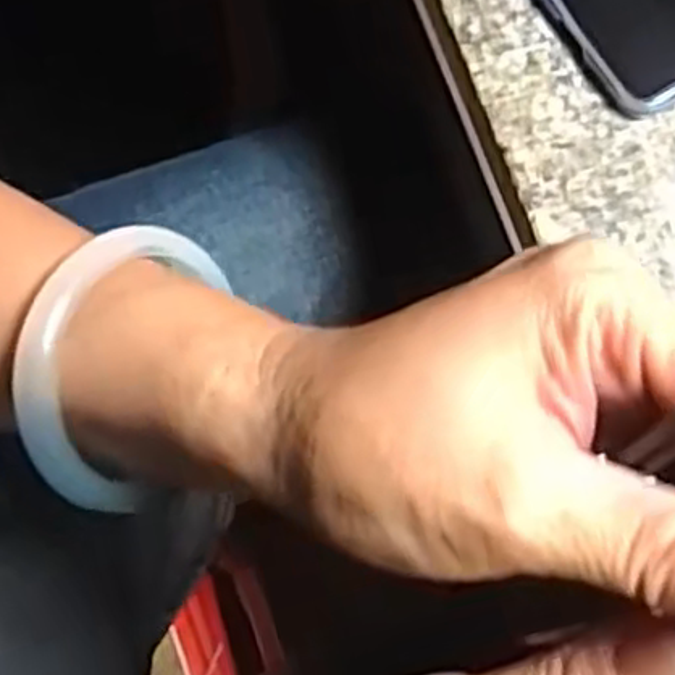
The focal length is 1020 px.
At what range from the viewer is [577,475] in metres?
0.180

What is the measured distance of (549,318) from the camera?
18.9 centimetres

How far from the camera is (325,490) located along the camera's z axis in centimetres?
19.4

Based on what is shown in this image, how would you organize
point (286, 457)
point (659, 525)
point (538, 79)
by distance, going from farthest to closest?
point (538, 79), point (286, 457), point (659, 525)

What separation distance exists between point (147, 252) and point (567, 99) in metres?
0.171

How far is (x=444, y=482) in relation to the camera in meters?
0.181

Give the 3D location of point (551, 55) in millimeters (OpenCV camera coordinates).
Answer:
(76, -100, 356)

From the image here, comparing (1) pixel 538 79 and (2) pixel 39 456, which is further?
(1) pixel 538 79

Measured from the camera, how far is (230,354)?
219 mm

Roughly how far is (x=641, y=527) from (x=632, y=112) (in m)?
0.211

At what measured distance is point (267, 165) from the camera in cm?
47.9

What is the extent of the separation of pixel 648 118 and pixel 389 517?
0.220 m

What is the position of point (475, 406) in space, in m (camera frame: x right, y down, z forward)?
(0.025, 0.012, 0.185)

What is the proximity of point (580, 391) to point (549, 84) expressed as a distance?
0.195 m

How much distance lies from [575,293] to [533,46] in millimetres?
195

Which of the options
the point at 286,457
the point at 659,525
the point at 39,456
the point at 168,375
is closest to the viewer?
the point at 659,525

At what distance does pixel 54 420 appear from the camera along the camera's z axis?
0.796ft

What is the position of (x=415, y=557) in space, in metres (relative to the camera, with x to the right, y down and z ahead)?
(0.015, 0.040, 0.189)

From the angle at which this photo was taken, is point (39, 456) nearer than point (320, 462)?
No

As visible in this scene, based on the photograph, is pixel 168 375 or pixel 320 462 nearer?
pixel 320 462

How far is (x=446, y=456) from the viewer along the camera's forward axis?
0.183 metres

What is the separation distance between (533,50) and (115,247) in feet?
0.592

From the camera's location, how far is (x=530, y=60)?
1.165ft
